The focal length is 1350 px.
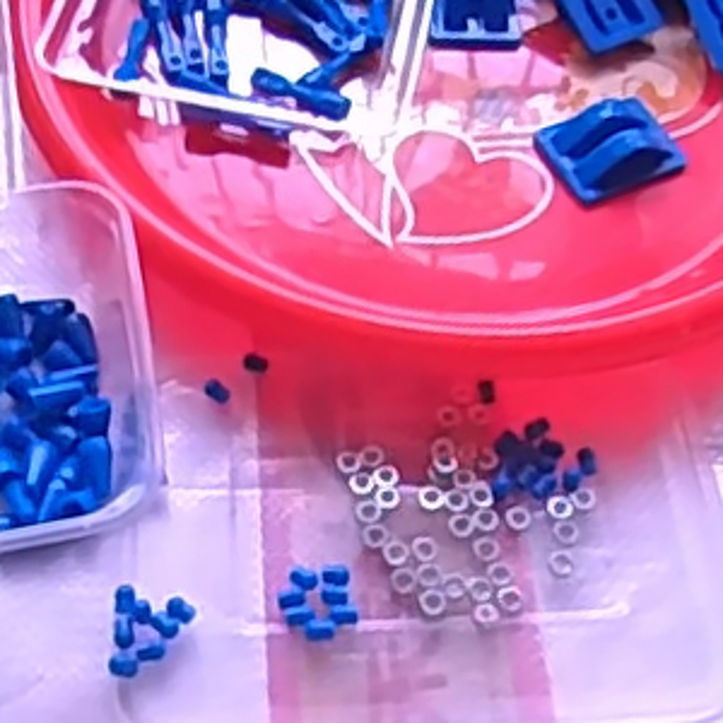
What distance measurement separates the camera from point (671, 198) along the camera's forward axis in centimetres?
46.0

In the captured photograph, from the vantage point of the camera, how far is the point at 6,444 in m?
0.39

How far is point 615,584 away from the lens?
384 millimetres

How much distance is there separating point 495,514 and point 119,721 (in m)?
0.12

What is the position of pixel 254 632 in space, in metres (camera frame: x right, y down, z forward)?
(-0.029, 0.072, 0.371)

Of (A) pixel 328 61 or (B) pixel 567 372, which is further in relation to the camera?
(A) pixel 328 61

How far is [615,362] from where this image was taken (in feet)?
1.32

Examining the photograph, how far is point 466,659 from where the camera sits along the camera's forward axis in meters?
0.37

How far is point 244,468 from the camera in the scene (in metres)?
0.40

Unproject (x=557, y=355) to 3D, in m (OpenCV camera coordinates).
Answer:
(0.059, -0.002, 0.412)

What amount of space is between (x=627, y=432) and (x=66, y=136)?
0.643ft

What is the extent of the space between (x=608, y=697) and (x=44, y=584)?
0.504ft

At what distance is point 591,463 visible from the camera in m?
0.40

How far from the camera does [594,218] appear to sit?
456 millimetres

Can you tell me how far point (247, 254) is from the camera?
1.432 ft

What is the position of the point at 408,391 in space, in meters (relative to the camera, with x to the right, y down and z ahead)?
(0.014, 0.009, 0.409)

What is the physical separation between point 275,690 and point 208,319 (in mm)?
115

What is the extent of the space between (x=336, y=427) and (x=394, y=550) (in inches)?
1.72

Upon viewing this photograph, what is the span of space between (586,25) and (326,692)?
0.26 metres

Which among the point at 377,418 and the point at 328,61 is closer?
the point at 377,418
